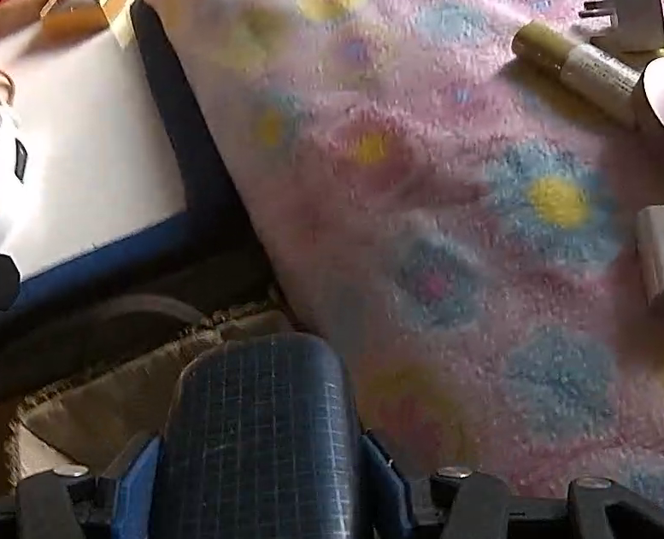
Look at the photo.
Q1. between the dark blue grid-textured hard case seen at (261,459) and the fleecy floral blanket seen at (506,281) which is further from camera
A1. fleecy floral blanket

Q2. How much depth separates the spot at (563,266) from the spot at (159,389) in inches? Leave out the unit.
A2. 3.9

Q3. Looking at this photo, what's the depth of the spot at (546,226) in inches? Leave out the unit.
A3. 10.6

